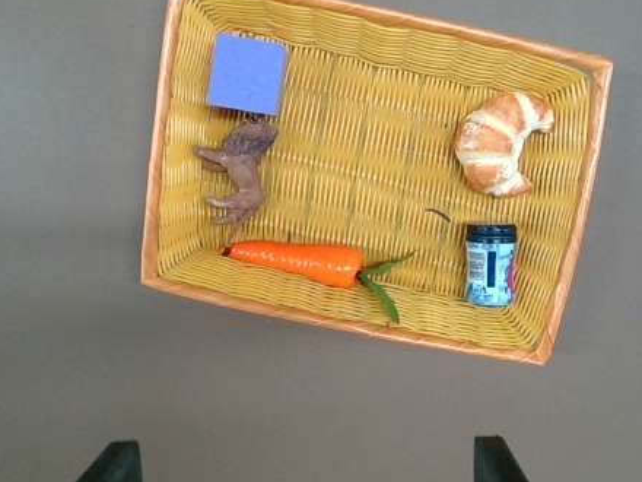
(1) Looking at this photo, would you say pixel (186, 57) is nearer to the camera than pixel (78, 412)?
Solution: Yes
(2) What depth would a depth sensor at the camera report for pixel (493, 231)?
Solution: 0.537 metres
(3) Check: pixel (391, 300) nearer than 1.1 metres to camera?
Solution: Yes
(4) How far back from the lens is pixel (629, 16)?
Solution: 0.533 metres
